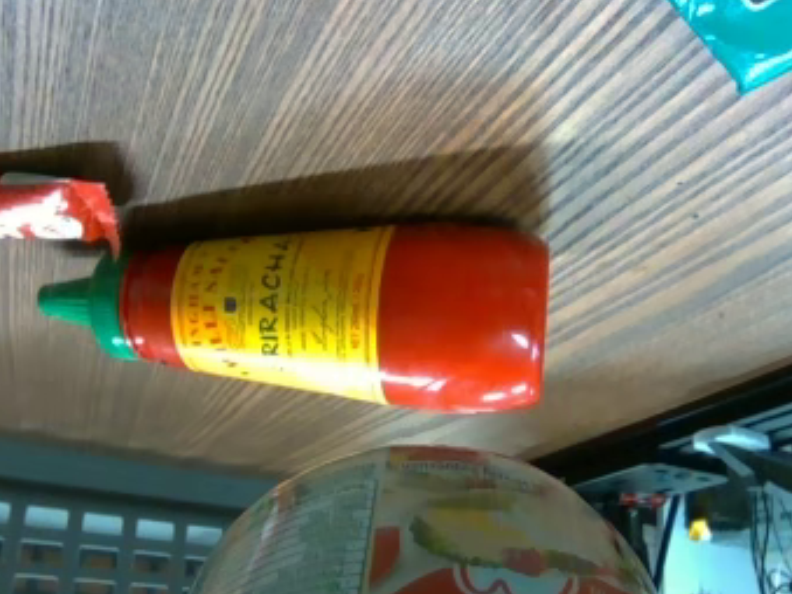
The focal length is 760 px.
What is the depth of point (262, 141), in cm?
21.9
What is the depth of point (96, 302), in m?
0.257
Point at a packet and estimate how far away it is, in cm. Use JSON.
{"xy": [772, 17], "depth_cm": 16.1}
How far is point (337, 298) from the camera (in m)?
0.230
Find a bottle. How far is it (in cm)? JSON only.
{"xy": [388, 316], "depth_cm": 22.8}
